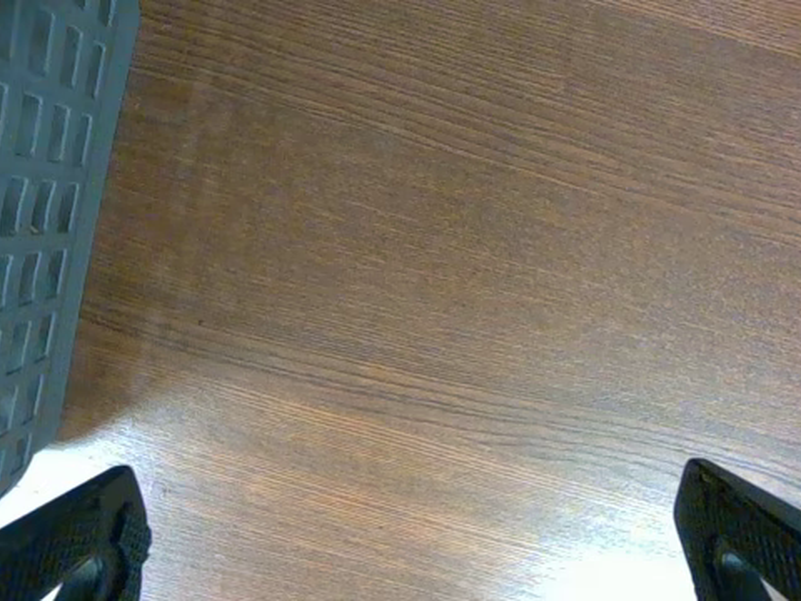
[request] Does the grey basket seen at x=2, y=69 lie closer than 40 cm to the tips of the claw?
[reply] yes
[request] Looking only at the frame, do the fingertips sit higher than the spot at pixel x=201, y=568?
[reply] yes
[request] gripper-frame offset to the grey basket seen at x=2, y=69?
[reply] left by 17.0 cm, up by 6.1 cm, forward by 17.0 cm
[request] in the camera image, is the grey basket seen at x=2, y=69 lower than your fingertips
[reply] no
